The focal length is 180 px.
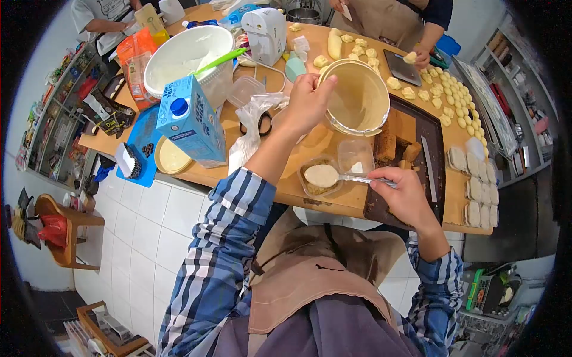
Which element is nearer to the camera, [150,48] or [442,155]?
[150,48]

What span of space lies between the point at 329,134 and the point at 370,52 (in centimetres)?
41.4

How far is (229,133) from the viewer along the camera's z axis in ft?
1.354

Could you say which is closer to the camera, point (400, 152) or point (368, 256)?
point (400, 152)

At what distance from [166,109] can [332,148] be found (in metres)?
0.338

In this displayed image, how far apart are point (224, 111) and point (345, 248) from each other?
0.511 m

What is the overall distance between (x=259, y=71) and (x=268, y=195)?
0.390 m

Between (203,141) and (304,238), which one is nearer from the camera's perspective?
(203,141)

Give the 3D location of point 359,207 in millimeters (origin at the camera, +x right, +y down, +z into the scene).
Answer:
(156, 60, 367)

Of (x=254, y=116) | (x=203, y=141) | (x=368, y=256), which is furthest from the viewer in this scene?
(x=368, y=256)

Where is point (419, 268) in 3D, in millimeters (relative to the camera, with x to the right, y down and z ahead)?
(238, 159, 233)

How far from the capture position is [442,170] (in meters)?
0.374

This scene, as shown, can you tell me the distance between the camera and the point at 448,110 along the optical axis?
0.418 metres

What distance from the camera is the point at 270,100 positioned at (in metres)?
0.330

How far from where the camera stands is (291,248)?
1.523 feet

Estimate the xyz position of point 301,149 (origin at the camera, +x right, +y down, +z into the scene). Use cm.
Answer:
(3.4, -6.6, 40.0)

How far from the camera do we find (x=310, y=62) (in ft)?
1.626

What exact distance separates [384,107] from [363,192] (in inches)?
7.33

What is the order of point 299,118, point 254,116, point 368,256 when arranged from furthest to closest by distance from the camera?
point 368,256 → point 254,116 → point 299,118

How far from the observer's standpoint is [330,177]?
1.016ft

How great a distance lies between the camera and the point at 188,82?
224 mm

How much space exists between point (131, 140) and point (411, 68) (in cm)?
97.5

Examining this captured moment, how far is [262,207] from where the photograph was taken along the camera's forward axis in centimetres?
27.6
